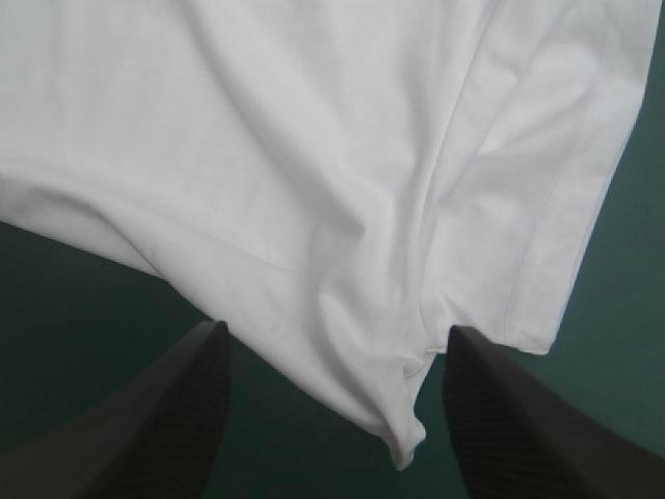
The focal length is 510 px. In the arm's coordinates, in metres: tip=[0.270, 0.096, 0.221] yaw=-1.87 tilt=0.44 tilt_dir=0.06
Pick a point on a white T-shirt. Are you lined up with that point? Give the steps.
White T-shirt: at (356, 177)
Going straight down, the gripper lands at: (375, 307)
Offset right in the picture ≈ -0.010 m
Offset up in the picture ≈ 0.064 m
Picture right, in the arm's axes = (cos(yaw), sin(yaw)) = (cos(-1.87), sin(-1.87)) = (-0.295, -0.956)
Picture up, in the arm's axes = (-sin(yaw), cos(yaw)) = (0.956, -0.295)
Move = offset right × picture right + offset up × picture up = -0.010 × (-0.295, -0.956) + 0.064 × (0.956, -0.295) = (0.064, -0.009) m
New position = tip + move = (0.270, 0.096) + (0.064, -0.009) = (0.334, 0.087) m
Distance to move = √(0.064² + (-0.009)²) = 0.065 m
Lined up (within 0.02 m)? 0.065 ≥ 0.02, so no
